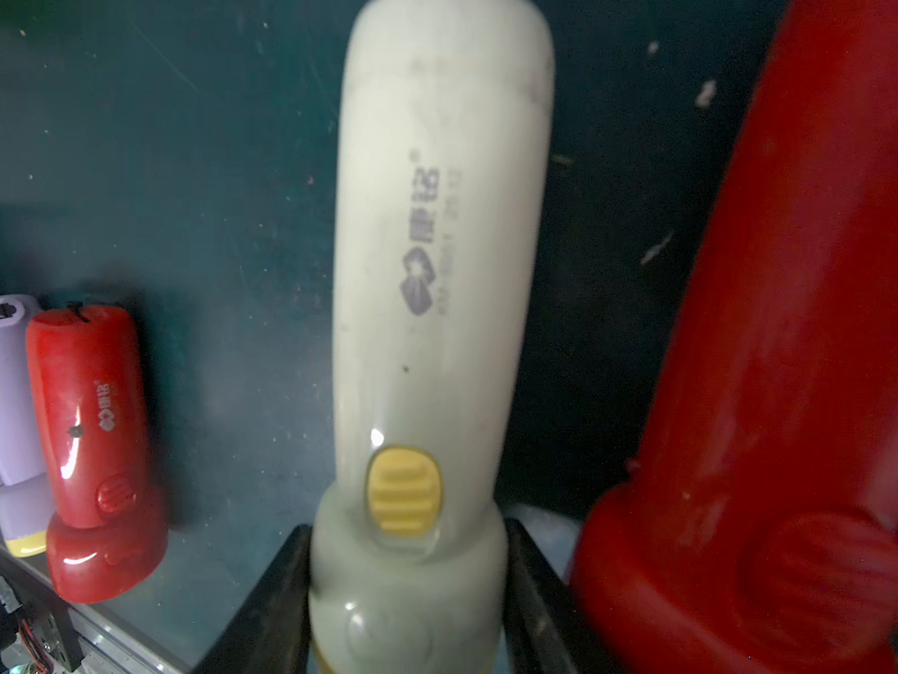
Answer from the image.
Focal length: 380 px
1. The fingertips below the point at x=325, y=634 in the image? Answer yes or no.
No.
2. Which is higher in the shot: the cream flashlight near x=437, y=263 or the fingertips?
The cream flashlight near x=437, y=263 is higher in the shot.
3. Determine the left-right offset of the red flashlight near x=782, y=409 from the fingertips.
My estimate is 4.9 centimeters right.
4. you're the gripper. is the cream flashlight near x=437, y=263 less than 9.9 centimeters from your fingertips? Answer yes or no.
yes
